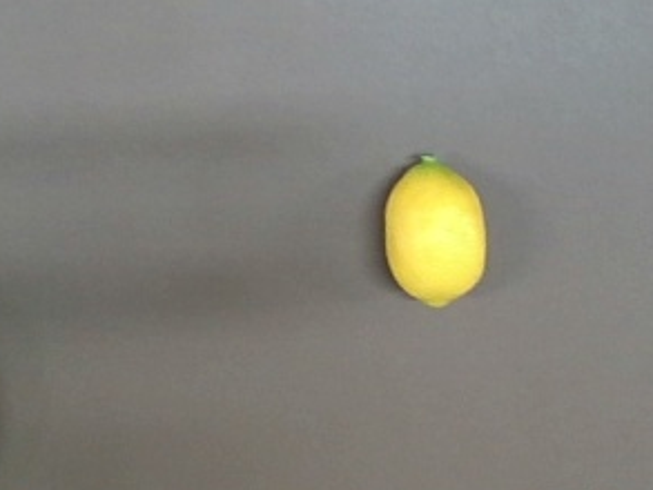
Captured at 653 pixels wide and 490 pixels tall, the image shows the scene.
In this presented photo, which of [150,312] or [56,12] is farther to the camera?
[150,312]

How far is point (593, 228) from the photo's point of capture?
55.7 cm

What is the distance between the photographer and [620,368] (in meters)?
0.579

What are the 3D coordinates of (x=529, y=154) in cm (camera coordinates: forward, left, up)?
(54.7, -13.0, 5.8)

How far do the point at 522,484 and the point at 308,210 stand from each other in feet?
0.793

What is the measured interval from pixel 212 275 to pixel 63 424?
149 millimetres

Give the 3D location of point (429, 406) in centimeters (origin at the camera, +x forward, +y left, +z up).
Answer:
(58.9, -7.0, -10.9)

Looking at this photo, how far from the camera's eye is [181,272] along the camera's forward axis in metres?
0.573

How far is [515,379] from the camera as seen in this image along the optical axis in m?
0.583

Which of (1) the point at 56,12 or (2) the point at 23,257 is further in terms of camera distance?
(2) the point at 23,257

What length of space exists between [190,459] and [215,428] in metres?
0.029

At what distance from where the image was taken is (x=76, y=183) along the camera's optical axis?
0.561 m

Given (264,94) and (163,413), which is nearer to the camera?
(264,94)

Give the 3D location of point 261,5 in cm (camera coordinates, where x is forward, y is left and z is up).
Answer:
(53.1, 4.0, 14.9)

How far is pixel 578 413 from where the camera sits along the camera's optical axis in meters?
0.587

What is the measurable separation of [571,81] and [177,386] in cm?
32.8

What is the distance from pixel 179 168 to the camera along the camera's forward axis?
556mm

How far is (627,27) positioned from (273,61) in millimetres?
223

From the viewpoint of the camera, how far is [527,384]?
0.583 m

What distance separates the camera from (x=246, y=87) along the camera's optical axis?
1.781 feet

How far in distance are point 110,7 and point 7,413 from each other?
28.2 cm
